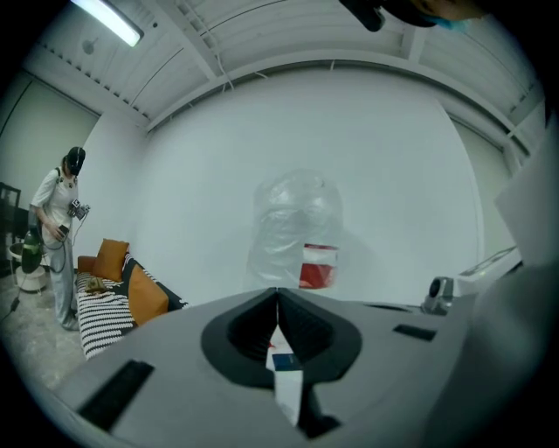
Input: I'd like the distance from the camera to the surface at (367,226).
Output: roughly 502 mm
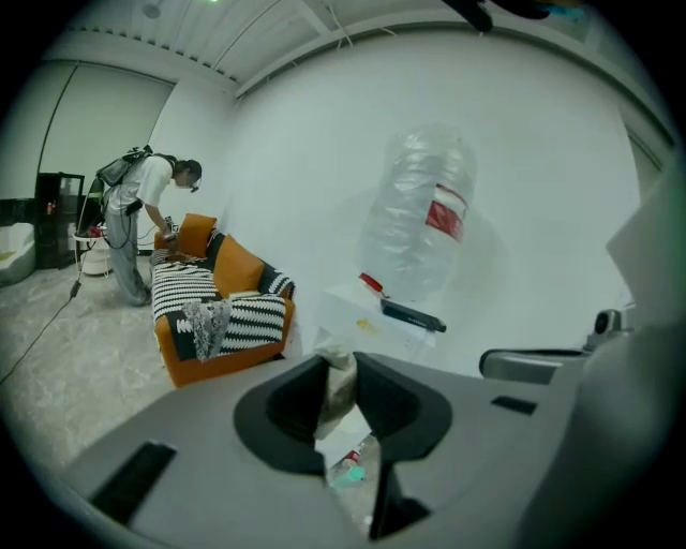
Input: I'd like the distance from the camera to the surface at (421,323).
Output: roughly 348 mm
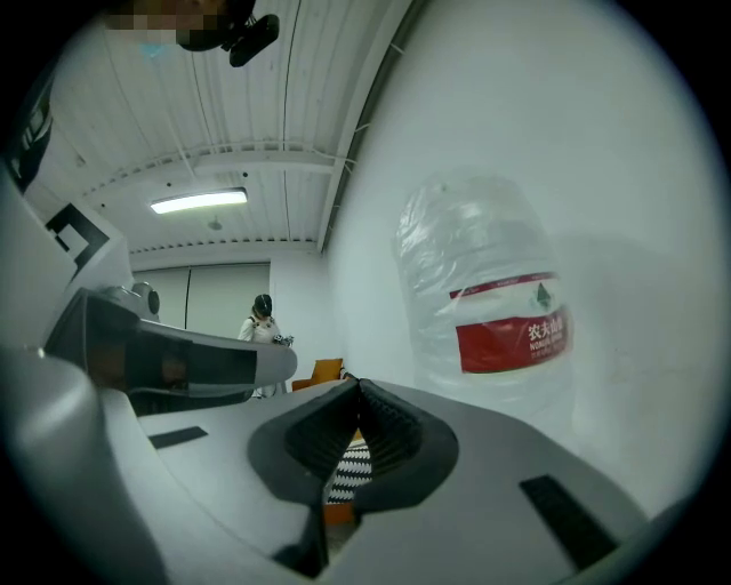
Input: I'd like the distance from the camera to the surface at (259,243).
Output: roughly 2863 mm
